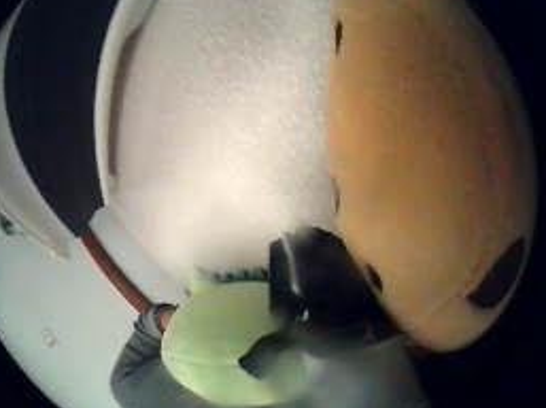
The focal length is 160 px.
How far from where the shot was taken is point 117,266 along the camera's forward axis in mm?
728

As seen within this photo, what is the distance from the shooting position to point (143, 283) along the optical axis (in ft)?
2.593

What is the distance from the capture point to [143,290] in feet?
2.524

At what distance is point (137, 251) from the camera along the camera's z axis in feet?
2.834

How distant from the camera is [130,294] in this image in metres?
0.690
